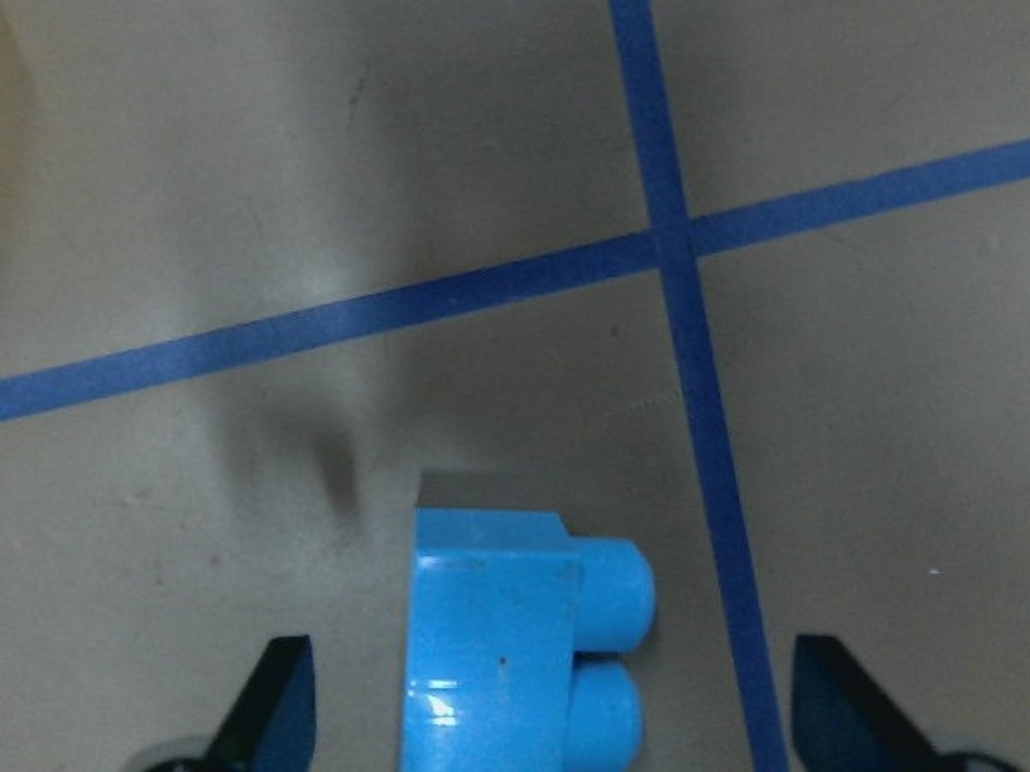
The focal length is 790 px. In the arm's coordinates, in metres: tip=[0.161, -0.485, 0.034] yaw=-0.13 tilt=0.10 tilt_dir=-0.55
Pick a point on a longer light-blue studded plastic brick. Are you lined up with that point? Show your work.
Longer light-blue studded plastic brick: at (493, 653)
Going straight down, the gripper lands at: (552, 631)
Offset right in the picture: about -0.013 m
Offset up in the picture: about -0.004 m
Picture right, in the arm's axes = (cos(yaw), sin(yaw)) = (cos(-0.13), sin(-0.13)) = (0.992, -0.130)
Picture up, in the arm's axes = (-sin(yaw), cos(yaw)) = (0.130, 0.992)
Move = offset right * picture right + offset up * picture up = -0.013 * (0.992, -0.130) + (-0.004) * (0.130, 0.992) = (-0.013, -0.002) m
Goal = tip + move = (0.161, -0.485) + (-0.013, -0.002) = (0.148, -0.487) m
Length of the move = sqrt((-0.013)^2 + (-0.002)^2) = 0.013 m
Lined up (within 0.02 m)? 0.013 < 0.02, so yes
